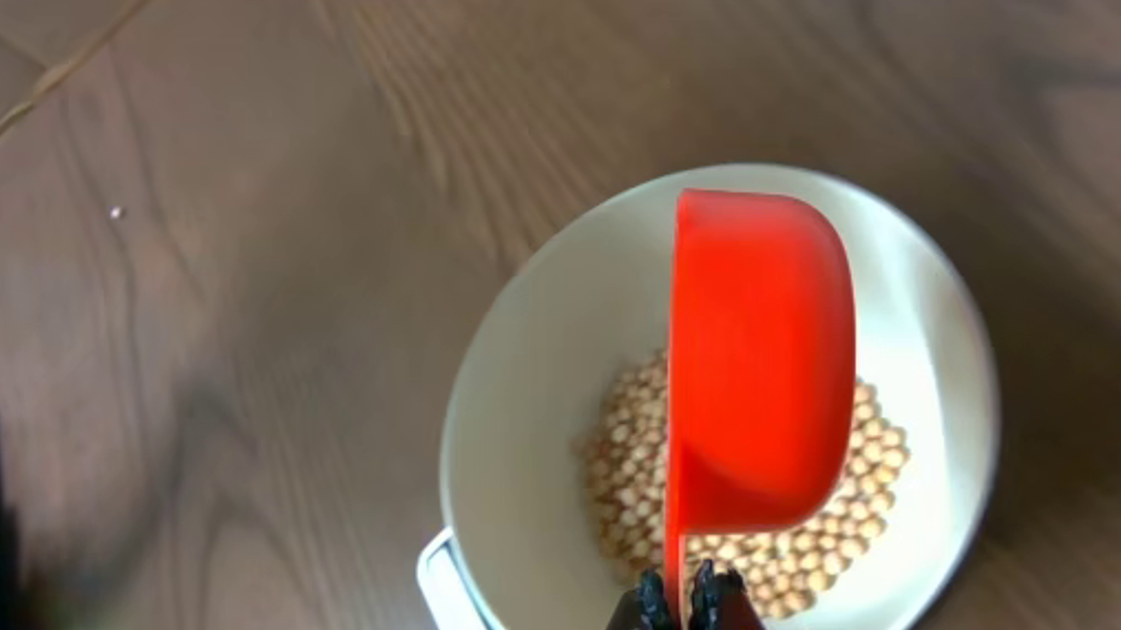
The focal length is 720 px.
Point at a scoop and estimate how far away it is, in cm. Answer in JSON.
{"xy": [761, 295], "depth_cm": 10.6}
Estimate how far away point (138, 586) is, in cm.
41.2
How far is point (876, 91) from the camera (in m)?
0.348
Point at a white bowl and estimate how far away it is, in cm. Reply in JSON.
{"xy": [573, 323], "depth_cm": 27.1}
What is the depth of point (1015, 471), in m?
0.265
